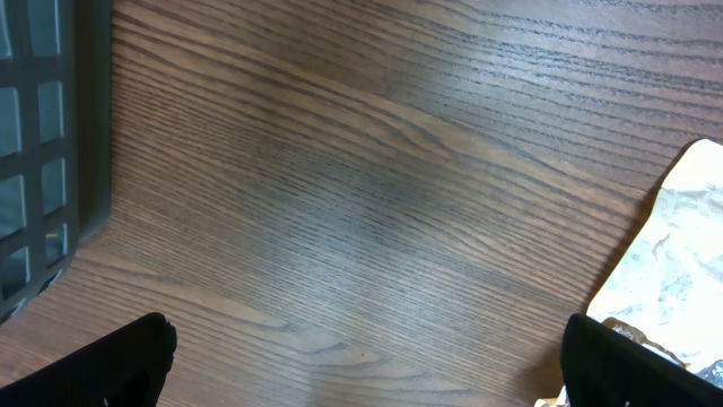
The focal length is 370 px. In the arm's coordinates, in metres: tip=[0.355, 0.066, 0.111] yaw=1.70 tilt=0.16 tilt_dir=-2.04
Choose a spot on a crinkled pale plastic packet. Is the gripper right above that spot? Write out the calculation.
Crinkled pale plastic packet: at (678, 260)
Where the gripper would land: (388, 192)
Gap right in the image ≈ 0.150 m
Gap up in the image ≈ -0.026 m
Image right, in the arm's axes = (cos(yaw), sin(yaw)) = (cos(1.70), sin(1.70)) = (-0.129, 0.992)
Image up, in the arm's axes = (-sin(yaw), cos(yaw)) = (-0.992, -0.129)
Move = gap right × image right + gap up × image up = 0.150 × (-0.129, 0.992) + (-0.026) × (-0.992, -0.129) = (0.006, 0.152) m
New position = tip + move = (0.355, 0.066) + (0.006, 0.152) = (0.361, 0.218) m
Length of the move = √(0.006² + 0.152²) = 0.152 m
Lined up (within 0.02 m)? 0.152 ≥ 0.02, so no
